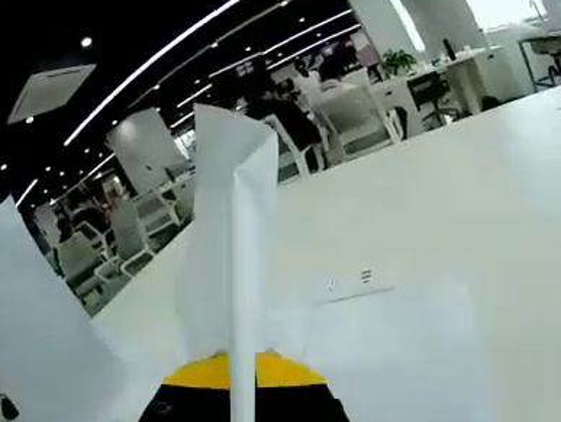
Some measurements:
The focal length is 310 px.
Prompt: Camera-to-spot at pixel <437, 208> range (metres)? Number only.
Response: 0.44

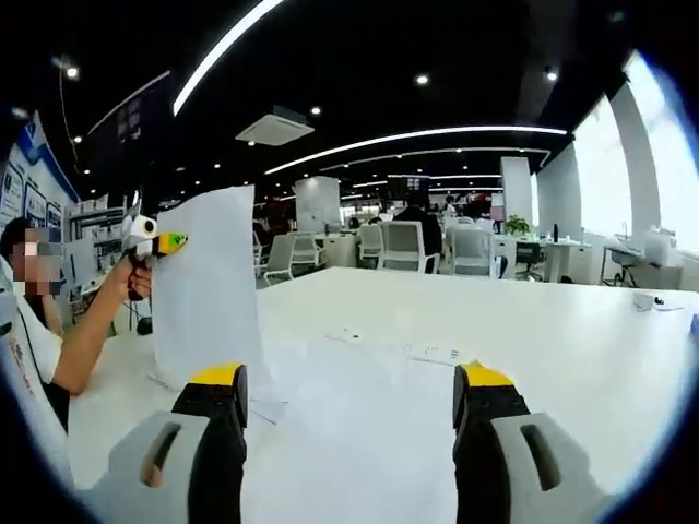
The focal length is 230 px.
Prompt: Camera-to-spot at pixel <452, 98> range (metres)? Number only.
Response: 2.71

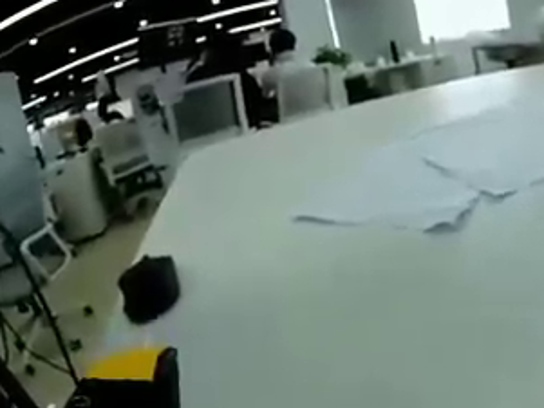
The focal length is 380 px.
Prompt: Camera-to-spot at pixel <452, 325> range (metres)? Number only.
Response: 0.21

